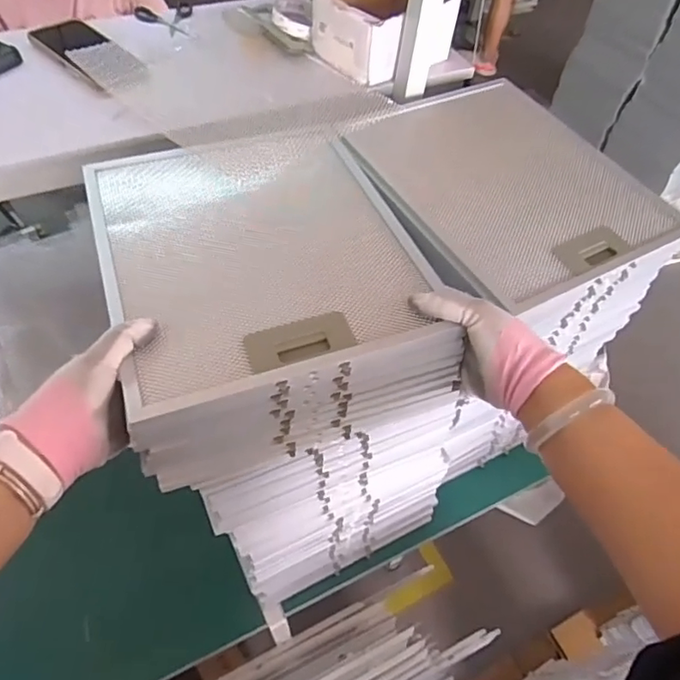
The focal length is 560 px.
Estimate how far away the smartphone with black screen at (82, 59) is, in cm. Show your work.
Edge pixels: (50, 25), (135, 86)
Actual span parallel to the image plane ≈ 13.4 cm
Span in the image = √((135 - 50)² + (86 - 25)²) = 105 px
Distance = focal length · actual span / span in the image = 560 · 13.4 / 105 = 71.5 cm
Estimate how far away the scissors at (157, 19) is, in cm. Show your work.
Edge pixels: (133, 9), (190, 35)
Actual span parallel to the image plane ≈ 8.9 cm
Span in the image = √((190 - 133)² + (35 - 9)²) = 63 px
Distance = focal length · actual span / span in the image = 560 · 8.9 / 63 = 79.1 cm
